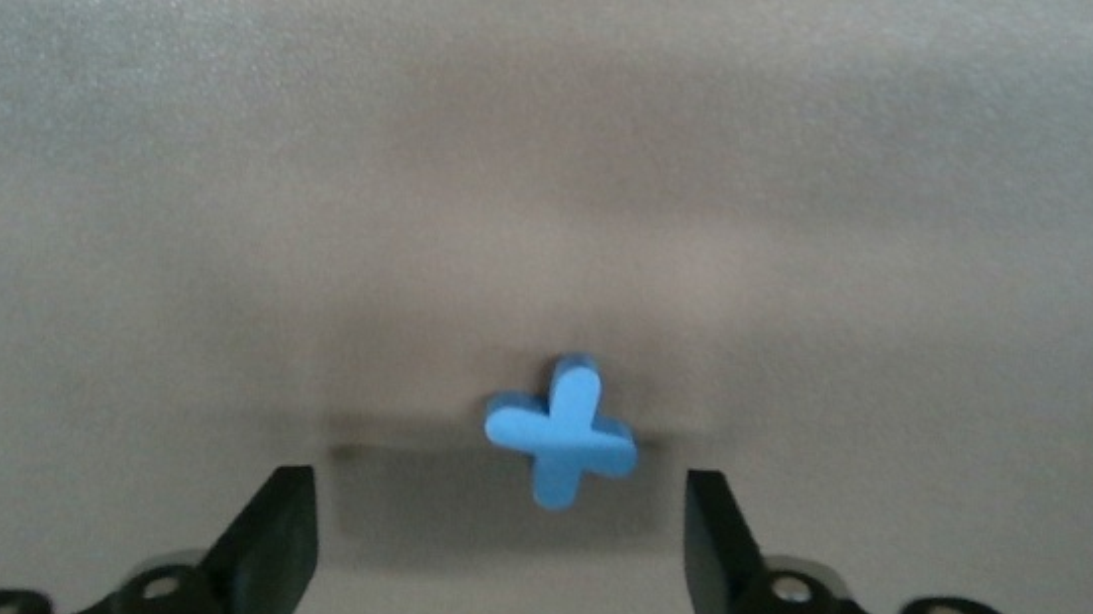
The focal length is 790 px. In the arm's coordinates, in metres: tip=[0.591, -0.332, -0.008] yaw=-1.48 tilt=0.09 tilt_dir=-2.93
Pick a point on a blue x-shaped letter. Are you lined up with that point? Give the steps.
Blue x-shaped letter: pixel (562, 431)
Going straight down, the gripper lands at: (498, 526)
Error right in the picture ≈ 0.013 m
Error up in the picture ≈ 0.026 m
Picture right, in the arm's axes = (cos(yaw), sin(yaw)) = (cos(-1.48), sin(-1.48)) = (0.091, -0.996)
Picture up, in the arm's axes = (-sin(yaw), cos(yaw)) = (0.996, 0.091)
Move = error right × picture right + error up × picture up = 0.013 × (0.091, -0.996) + 0.026 × (0.996, 0.091) = (0.027, -0.011) m
Goal = tip + move = (0.591, -0.332) + (0.027, -0.011) = (0.618, -0.343) m
Distance to move = √(0.027² + (-0.011)²) = 0.029 m
Lined up (within 0.02 m)? 0.029 ≥ 0.02, so no
